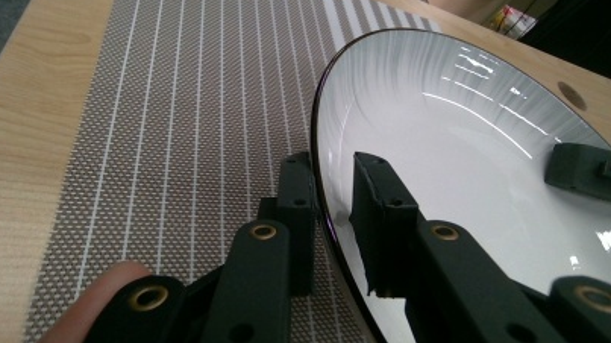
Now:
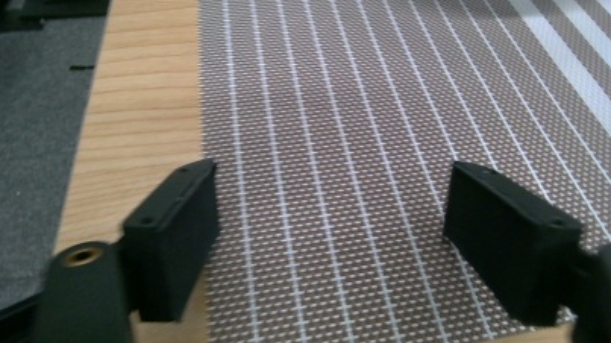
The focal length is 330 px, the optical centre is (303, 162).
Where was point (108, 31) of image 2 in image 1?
out of view
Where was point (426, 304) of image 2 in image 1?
out of view
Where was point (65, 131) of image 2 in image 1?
out of view
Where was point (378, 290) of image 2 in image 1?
out of view
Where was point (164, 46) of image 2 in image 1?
out of view
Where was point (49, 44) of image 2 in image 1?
out of view
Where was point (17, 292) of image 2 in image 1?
out of view
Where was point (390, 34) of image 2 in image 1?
out of view
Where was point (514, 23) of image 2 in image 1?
out of view
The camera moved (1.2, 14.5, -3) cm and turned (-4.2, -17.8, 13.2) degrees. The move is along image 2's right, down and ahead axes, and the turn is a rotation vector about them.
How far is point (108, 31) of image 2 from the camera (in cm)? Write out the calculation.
Same point in image 1: out of view, so can't triangulate
Depth by eye ≈ 14.6 cm
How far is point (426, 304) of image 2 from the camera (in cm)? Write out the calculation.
Same point in image 1: out of view, so can't triangulate
Depth by eye ≈ 9.4 cm
